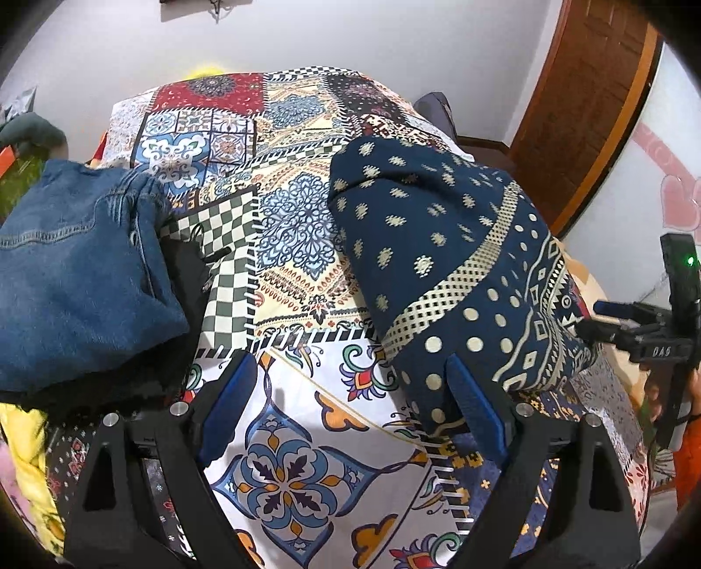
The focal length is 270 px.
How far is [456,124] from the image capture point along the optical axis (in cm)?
150.5

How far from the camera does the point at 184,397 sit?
16.3cm

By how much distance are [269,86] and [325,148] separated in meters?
0.298

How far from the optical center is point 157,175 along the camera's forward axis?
31.7 centimetres

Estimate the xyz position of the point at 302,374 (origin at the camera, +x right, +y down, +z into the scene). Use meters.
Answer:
(-0.033, 0.064, 0.176)

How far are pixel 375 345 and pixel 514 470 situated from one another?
0.154m

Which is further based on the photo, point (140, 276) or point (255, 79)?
point (255, 79)

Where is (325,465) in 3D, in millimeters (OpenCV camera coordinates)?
(-15, 110, 135)

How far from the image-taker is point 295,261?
0.776 ft

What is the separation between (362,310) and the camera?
0.691 ft

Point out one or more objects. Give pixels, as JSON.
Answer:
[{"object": "folded denim jeans", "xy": [75, 272]}]

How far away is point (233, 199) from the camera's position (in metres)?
0.283

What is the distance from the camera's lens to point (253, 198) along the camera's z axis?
0.281 m

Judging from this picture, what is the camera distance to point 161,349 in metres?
0.155

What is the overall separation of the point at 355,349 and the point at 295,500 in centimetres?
11.7

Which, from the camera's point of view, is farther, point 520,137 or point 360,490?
point 520,137

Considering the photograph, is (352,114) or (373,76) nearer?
(352,114)

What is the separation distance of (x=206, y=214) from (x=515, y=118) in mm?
2238
